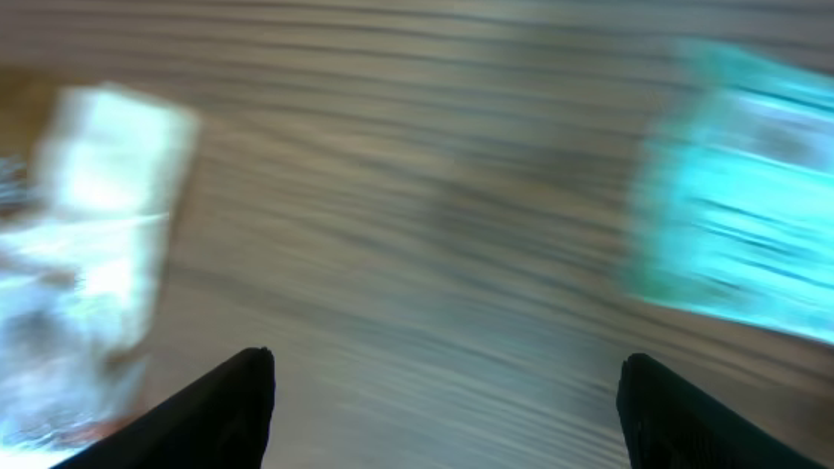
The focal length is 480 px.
Q: Can you tell me the distance from the gripper's fingers to the pale pouch near x=83, y=217 (centimetres)?
A: 17.3
Q: Where's the green packet near x=796, y=232 relative to you, gripper frame, all three ways (centimetres)? Use signs: + is right and down and forward.
A: [9.5, -0.8, 4.5]
